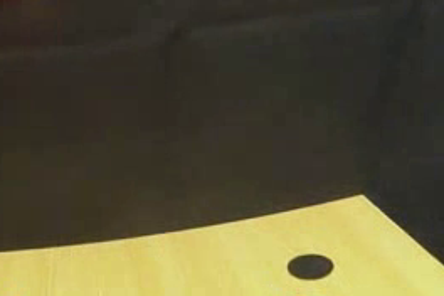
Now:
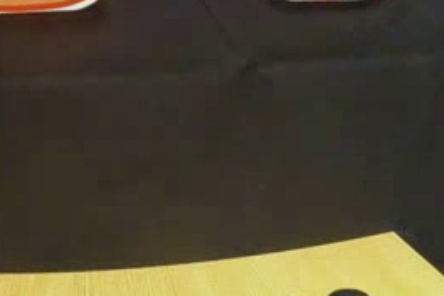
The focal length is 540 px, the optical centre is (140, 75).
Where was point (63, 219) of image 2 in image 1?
[18, 195]
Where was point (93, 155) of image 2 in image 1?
[37, 129]
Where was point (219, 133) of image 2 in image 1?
[159, 100]
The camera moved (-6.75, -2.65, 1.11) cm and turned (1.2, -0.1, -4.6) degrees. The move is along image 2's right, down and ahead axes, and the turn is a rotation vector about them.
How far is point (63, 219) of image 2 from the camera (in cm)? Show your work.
Match in image 1: (18, 195)
Lens distortion: too large to triangulate
Depth: about 60.5 cm
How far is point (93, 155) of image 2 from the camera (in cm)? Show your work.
Match in image 1: (37, 129)
Lens distortion: too large to triangulate
Depth: about 57.1 cm
